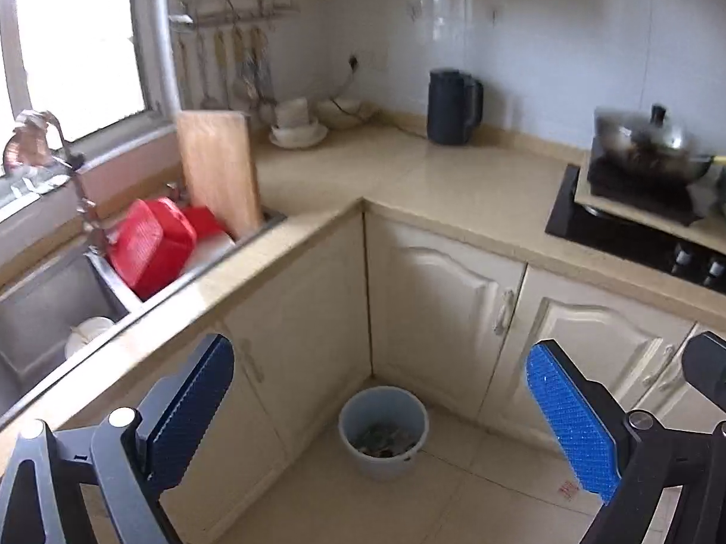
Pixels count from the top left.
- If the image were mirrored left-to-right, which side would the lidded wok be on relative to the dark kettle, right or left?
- Left
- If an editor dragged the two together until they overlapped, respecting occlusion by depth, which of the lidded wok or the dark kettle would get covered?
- The dark kettle
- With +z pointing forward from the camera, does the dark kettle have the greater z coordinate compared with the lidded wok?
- Yes
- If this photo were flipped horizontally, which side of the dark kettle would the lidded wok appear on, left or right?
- Left
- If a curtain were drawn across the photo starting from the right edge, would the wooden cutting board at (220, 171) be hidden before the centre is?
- No
